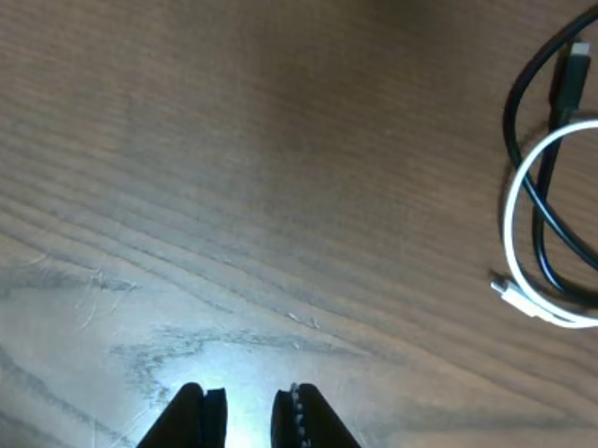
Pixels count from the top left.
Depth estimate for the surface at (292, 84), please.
About 21.5 cm.
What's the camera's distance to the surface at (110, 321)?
About 21.5 cm from the camera.
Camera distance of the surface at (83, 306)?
Depth: 21.3 cm.
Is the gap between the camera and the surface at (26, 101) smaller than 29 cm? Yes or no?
yes
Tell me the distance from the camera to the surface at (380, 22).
About 21.6 cm.
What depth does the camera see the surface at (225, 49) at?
Around 21.0 cm.
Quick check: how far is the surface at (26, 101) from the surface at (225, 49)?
Around 8.8 cm, point to point.
